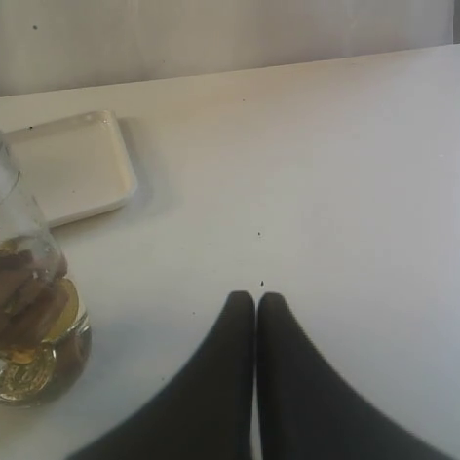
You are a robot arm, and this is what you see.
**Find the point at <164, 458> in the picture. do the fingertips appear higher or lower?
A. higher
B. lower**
A

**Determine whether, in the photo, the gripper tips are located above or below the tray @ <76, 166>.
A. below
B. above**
A

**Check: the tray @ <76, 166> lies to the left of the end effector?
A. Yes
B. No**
A

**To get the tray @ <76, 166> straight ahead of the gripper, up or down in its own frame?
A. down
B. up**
A

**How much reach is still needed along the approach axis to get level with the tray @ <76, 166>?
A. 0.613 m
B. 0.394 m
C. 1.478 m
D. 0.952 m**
B

